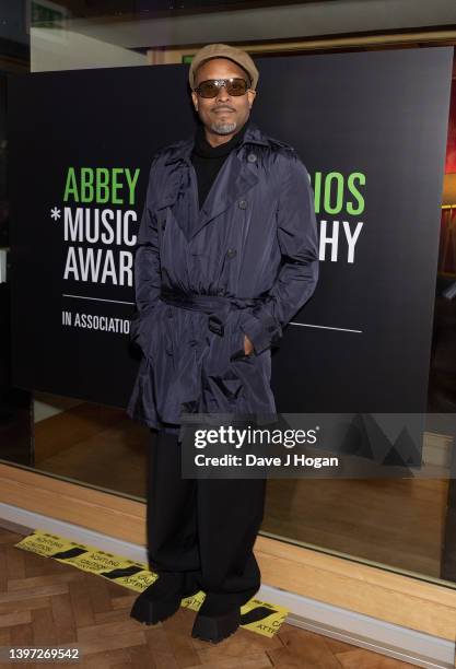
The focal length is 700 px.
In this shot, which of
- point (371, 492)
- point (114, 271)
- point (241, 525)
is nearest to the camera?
point (241, 525)

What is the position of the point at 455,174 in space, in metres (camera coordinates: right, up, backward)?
(0.77, 0.54, -2.35)

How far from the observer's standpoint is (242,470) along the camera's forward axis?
7.36 ft

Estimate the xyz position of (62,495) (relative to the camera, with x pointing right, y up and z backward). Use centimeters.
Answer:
(-72, -70, -303)

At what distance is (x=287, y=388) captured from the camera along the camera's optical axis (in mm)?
2420

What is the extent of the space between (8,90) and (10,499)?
1.78 metres

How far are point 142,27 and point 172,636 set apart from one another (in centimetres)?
238

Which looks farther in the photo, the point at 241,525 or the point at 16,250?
the point at 16,250

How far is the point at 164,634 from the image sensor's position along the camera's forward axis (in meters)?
2.35

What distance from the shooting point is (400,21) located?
2598 mm

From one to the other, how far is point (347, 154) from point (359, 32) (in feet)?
2.57

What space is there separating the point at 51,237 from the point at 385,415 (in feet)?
4.95

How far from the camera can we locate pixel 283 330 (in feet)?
7.82

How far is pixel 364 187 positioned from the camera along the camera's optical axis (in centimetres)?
221

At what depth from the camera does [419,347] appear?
221cm

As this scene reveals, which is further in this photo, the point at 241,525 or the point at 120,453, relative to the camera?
the point at 120,453

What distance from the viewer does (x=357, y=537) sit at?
2758mm

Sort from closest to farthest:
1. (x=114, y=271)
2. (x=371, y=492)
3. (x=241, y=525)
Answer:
(x=241, y=525) < (x=114, y=271) < (x=371, y=492)

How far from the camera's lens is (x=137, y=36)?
9.66 ft

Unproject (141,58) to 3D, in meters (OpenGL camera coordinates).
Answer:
(-0.37, 1.19, -2.99)

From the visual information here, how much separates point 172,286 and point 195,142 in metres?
0.47

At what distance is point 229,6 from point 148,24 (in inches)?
16.9

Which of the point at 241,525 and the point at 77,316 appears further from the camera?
the point at 77,316
